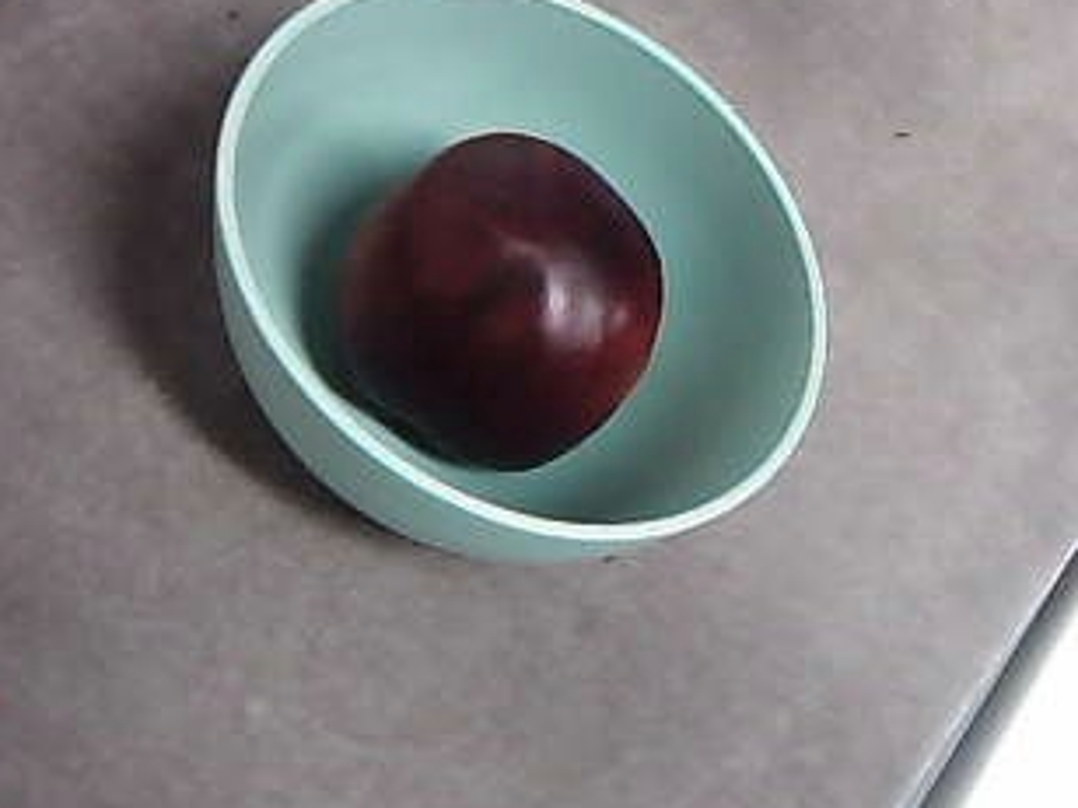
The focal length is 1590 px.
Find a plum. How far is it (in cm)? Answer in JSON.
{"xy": [505, 292], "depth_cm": 28.7}
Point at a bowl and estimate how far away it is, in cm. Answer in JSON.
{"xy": [327, 120], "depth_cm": 31.4}
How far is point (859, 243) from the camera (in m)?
0.414
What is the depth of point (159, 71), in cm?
33.4
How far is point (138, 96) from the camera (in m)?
0.329
